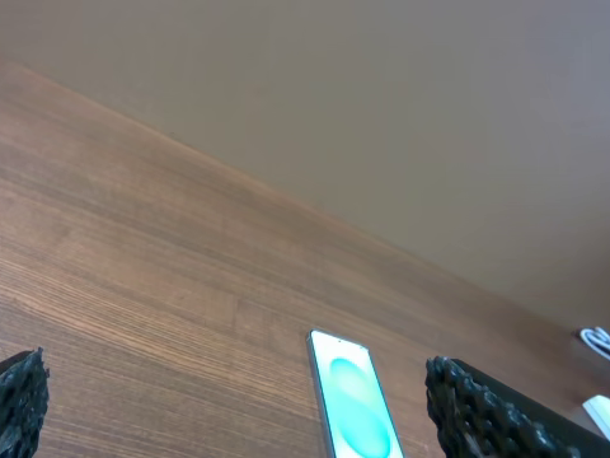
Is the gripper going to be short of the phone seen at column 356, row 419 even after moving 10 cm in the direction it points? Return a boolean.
true
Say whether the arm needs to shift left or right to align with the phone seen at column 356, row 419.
right
